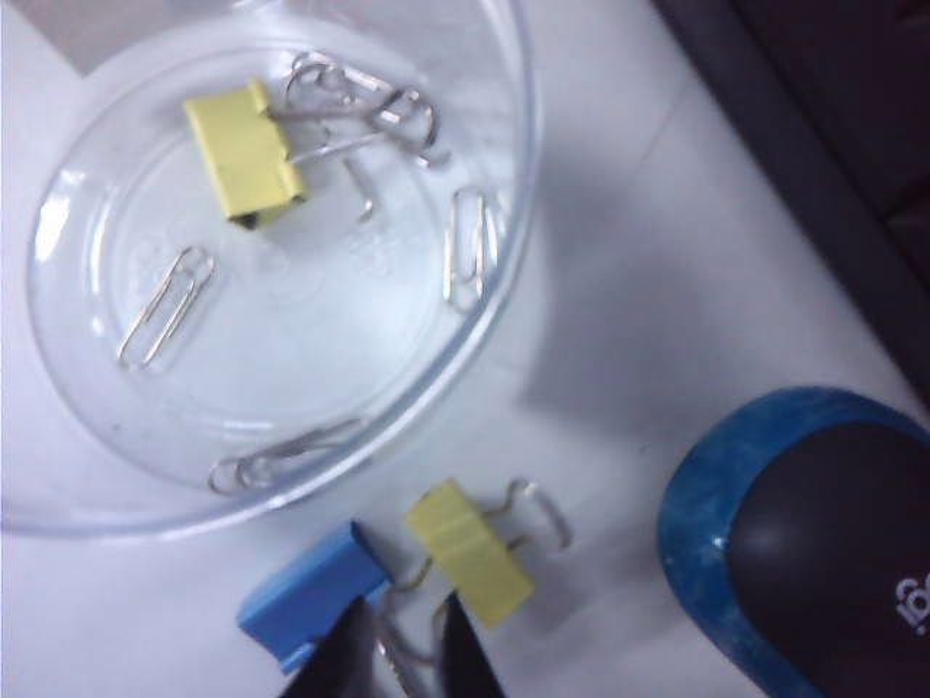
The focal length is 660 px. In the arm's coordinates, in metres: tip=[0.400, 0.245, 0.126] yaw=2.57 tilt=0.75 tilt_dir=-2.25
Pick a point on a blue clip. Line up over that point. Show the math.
Blue clip: pixel (313, 596)
Where the gripper would land: (411, 569)
Offset right in the picture ≈ -0.018 m
Offset up in the picture ≈ -0.004 m
Picture right, in the arm's axes = (cos(yaw), sin(yaw)) = (cos(2.57), sin(2.57)) = (-0.841, 0.541)
Picture up, in the arm's axes = (-sin(yaw), cos(yaw)) = (-0.541, -0.841)
Move = offset right × picture right + offset up × picture up = -0.018 × (-0.841, 0.541) + (-0.004) × (-0.541, -0.841) = (0.017, -0.006) m
Goal = tip + move = (0.400, 0.245) + (0.017, -0.006) = (0.417, 0.239) m
Distance to move = √(0.017² + (-0.006)²) = 0.018 m
Lined up already (within 0.02 m)? 0.018 < 0.02, so yes
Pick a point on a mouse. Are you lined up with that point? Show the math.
Mouse: pixel (807, 540)
Where the gripper would land: (411, 569)
Offset right in the picture ≈ 0.062 m
Offset up in the picture ≈ 0.010 m
Picture right, in the arm's axes = (cos(yaw), sin(yaw)) = (cos(2.57), sin(2.57)) = (-0.841, 0.541)
Picture up, in the arm's axes = (-sin(yaw), cos(yaw)) = (-0.541, -0.841)
Move = offset right × picture right + offset up × picture up = 0.062 × (-0.841, 0.541) + 0.010 × (-0.541, -0.841) = (-0.058, 0.025) m
Goal = tip + move = (0.400, 0.245) + (-0.058, 0.025) = (0.342, 0.270) m
Distance to move = √((-0.058)² + 0.025²) = 0.063 m
Lined up (within 0.02 m)? 0.063 ≥ 0.02, so no
